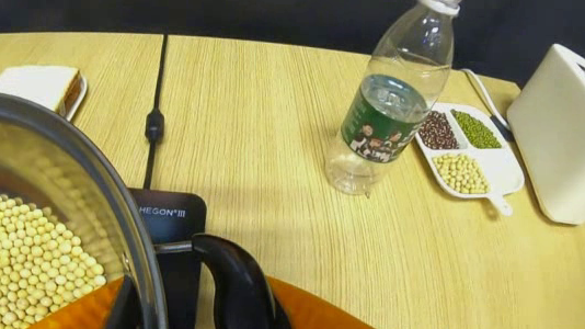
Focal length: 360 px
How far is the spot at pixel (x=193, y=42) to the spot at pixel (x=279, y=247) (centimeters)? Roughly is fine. Around 30 cm.
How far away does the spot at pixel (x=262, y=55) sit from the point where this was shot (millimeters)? Around 414 mm.
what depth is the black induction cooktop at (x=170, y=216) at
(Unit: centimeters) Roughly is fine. Around 19 cm.
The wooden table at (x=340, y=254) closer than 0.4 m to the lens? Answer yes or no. Yes.
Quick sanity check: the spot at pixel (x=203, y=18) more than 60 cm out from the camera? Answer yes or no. No.
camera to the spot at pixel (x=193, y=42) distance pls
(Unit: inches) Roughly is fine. Around 16 in.
